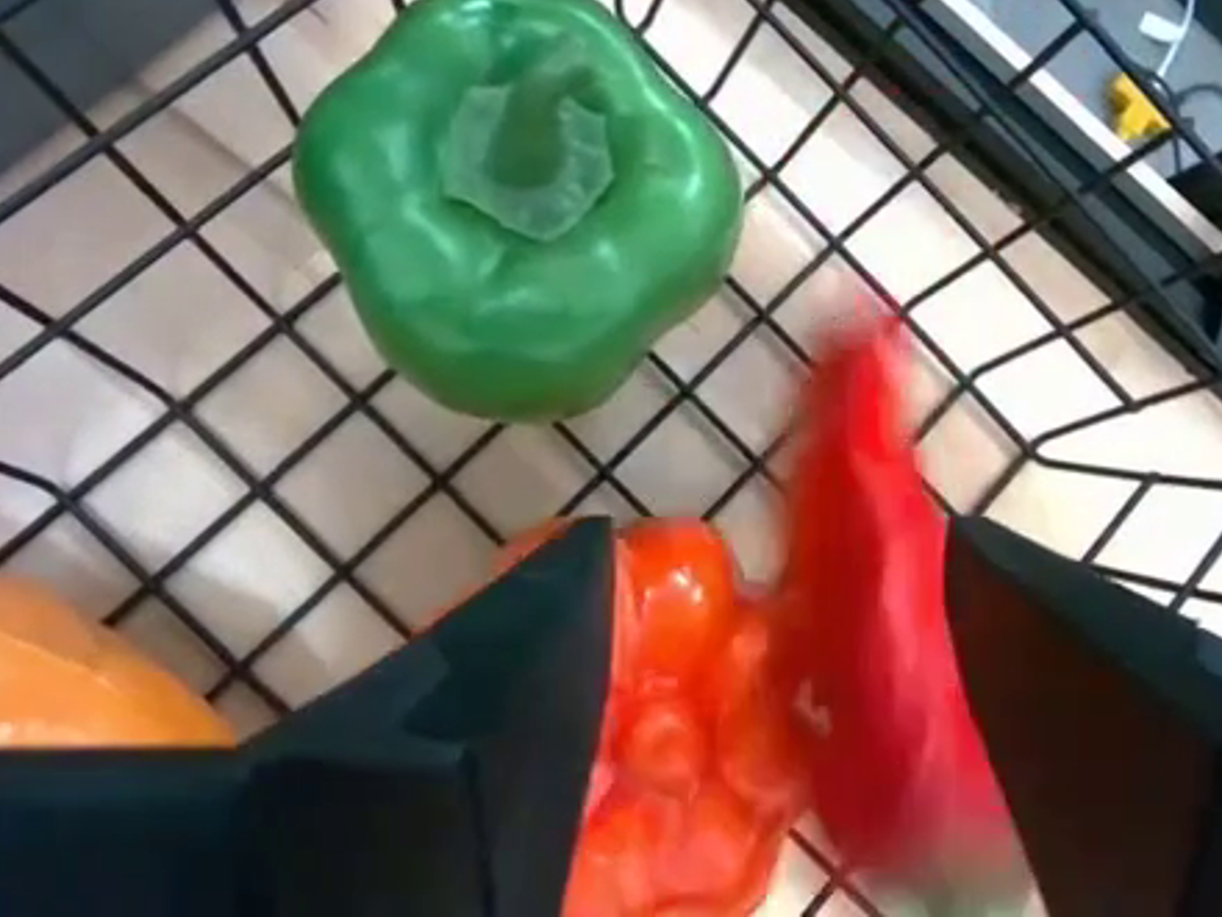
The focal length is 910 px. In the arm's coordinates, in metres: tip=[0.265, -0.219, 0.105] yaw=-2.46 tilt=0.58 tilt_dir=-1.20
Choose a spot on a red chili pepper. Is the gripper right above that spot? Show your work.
Red chili pepper: pixel (909, 804)
Spot straight below the gripper: (714, 572)
Error right in the picture ≈ 0.042 m
Error up in the picture ≈ -0.044 m
Picture right, in the arm's axes = (cos(yaw), sin(yaw)) = (cos(-2.46), sin(-2.46)) = (-0.777, -0.630)
Picture up, in the arm's axes = (-sin(yaw), cos(yaw)) = (0.630, -0.777)
Move = error right · picture right + error up · picture up = 0.042 · (-0.777, -0.630) + (-0.044) · (0.630, -0.777) = (-0.060, 0.008) m
New position = tip + move = (0.265, -0.219) + (-0.060, 0.008) = (0.205, -0.211) m
Distance to move = √((-0.060)² + 0.008²) = 0.061 m
Lined up (within 0.02 m)? 0.061 ≥ 0.02, so no
